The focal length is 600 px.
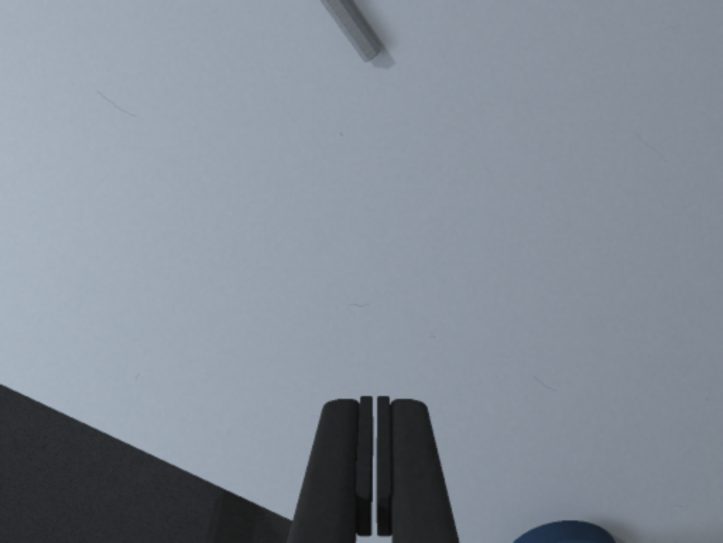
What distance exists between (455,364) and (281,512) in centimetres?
17.8

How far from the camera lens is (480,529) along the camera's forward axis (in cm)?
45.5

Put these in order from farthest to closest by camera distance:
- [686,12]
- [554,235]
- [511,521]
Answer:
[511,521] → [554,235] → [686,12]

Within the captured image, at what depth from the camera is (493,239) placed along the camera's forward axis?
1.110ft

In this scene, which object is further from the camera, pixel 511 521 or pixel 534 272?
pixel 511 521

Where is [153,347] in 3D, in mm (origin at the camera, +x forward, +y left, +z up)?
(368, 128, -46)

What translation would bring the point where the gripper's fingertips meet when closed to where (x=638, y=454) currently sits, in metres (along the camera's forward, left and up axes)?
(0.311, -0.193, -0.102)

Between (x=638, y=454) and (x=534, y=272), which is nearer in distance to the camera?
(x=534, y=272)

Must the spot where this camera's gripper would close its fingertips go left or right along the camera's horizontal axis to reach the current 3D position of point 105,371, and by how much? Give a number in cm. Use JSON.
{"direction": "left", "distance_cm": 16.3}

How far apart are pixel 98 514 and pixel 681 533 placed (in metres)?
1.748

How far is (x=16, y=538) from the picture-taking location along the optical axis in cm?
181.9

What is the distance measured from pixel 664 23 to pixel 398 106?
0.131 m

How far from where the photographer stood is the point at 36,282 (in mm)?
344

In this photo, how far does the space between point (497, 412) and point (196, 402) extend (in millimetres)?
198

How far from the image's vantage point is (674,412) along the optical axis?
40.3 cm

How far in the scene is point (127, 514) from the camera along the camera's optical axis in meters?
1.781

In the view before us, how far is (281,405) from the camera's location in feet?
1.287

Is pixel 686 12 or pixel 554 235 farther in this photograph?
pixel 554 235

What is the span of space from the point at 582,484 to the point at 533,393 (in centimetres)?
9.8

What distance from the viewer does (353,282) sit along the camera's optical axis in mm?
349

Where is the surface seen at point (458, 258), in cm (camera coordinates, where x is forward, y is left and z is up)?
(34.3, -5.5, 0.8)

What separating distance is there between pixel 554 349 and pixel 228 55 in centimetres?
25.6

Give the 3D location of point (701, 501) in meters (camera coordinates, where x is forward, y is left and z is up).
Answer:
(0.446, -0.253, -0.171)

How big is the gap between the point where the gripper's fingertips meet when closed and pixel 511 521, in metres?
0.393

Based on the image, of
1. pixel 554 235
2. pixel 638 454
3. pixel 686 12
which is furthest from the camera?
pixel 638 454

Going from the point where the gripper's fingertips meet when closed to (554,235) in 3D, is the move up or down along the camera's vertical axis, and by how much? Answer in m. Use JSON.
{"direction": "up", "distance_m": 0.047}

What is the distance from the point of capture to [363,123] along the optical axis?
0.305 meters
